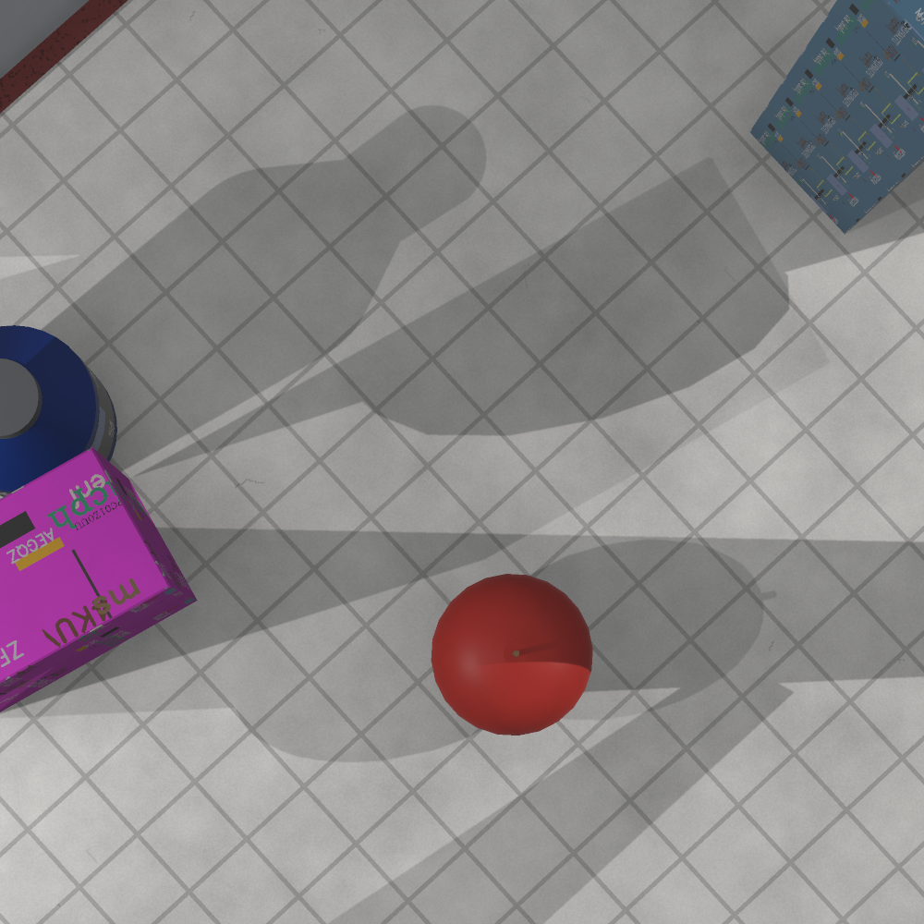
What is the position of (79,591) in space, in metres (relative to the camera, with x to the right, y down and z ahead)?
(-0.143, 0.049, 1.118)

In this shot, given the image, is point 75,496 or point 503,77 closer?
point 75,496

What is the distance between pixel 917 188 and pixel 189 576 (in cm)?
35.9

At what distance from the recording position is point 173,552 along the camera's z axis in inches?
50.69

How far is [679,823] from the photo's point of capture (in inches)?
50.58

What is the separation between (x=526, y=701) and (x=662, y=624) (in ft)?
0.297

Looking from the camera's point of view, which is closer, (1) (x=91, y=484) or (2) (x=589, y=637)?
(1) (x=91, y=484)

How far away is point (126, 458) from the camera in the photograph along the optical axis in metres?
1.290

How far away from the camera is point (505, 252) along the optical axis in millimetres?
1302

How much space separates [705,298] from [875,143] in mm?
163

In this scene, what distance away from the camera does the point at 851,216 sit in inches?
50.12

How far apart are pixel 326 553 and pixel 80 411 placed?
151 millimetres

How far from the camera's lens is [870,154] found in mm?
1175

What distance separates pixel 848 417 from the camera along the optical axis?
1300 mm

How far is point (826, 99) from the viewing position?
1.167m

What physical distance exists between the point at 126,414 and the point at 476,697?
0.200 m

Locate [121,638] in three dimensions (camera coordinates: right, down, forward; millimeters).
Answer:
(-143, 74, 1254)

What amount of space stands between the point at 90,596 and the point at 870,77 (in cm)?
34.7

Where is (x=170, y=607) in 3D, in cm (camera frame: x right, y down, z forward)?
(-12.0, 6.0, 123.3)

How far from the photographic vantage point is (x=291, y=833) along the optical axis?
1280mm
